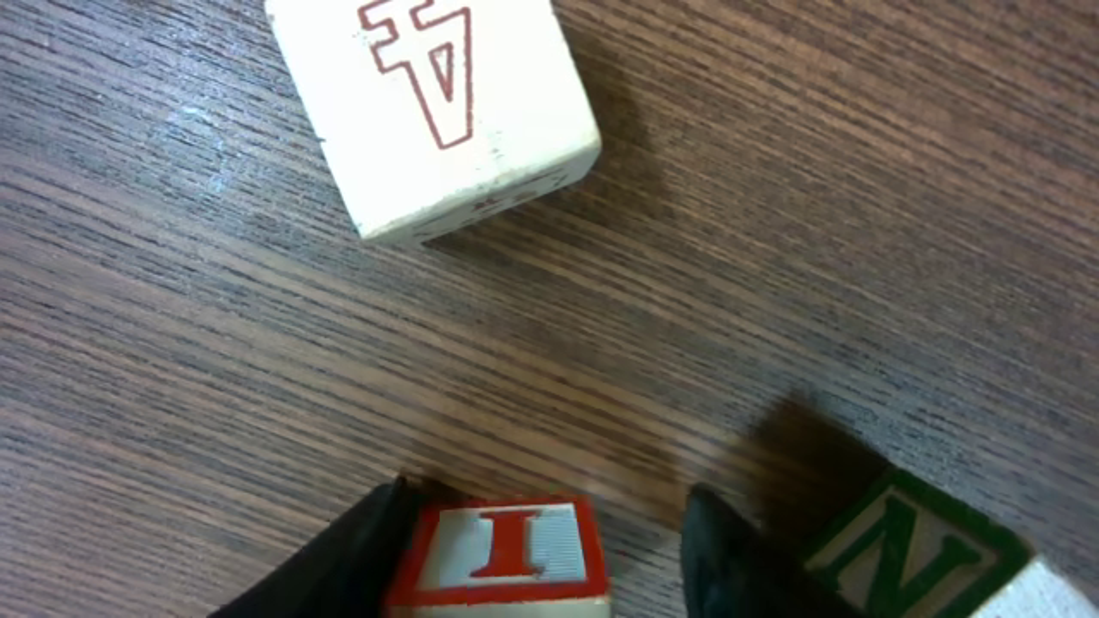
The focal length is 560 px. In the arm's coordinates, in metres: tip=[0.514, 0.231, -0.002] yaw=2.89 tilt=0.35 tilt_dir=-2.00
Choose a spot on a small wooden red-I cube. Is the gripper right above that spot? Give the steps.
Small wooden red-I cube: at (500, 553)
Spot straight below the gripper: (543, 511)
Gap right in the picture ≈ -0.007 m
Gap up in the picture ≈ -0.001 m
Picture right, in the arm's axes = (cos(yaw), sin(yaw)) = (cos(2.89), sin(2.89)) = (-0.969, 0.249)
Picture up, in the arm's axes = (-sin(yaw), cos(yaw)) = (-0.249, -0.969)
Move = gap right × picture right + gap up × picture up = -0.007 × (-0.969, 0.249) + (-0.001) × (-0.249, -0.969) = (0.007, -0.001) m
Goal = tip + move = (0.514, 0.231) + (0.007, -0.001) = (0.521, 0.230) m
Length of the move = √(0.007² + (-0.001)²) = 0.007 m
Lined up (within 0.02 m)? 0.007 < 0.02, so yes
